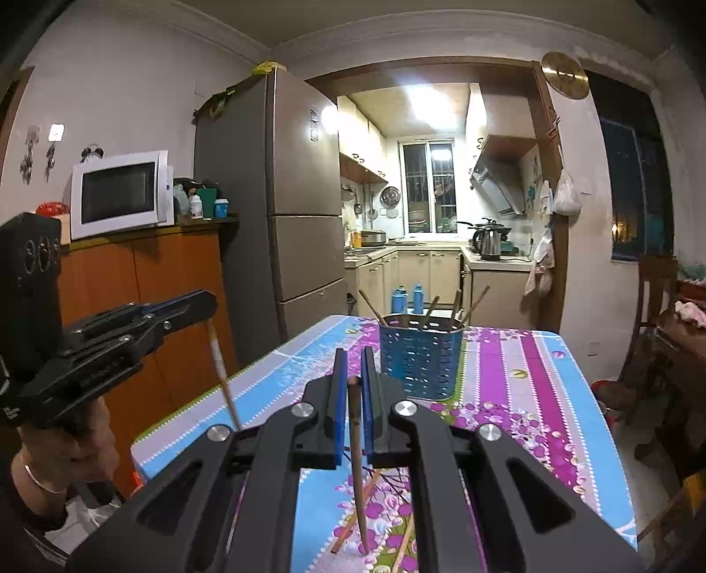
Between the fridge at pixel x=274, y=211 and the tablecloth at pixel x=530, y=384, the more distant from the lens is the fridge.
Relative to the camera, the orange cabinet at pixel x=146, y=290 sits at a depth of 71.8 centimetres.
The distance from the tablecloth at pixel x=530, y=384 to the fridge at pixel x=274, y=211 is 100.5 centimetres.
From the lens, the surface at x=442, y=370 is about 43.8 centimetres away.
From where the picture was taken, the blue perforated utensil holder at pixel x=422, y=359 is about 44.8 centimetres away.
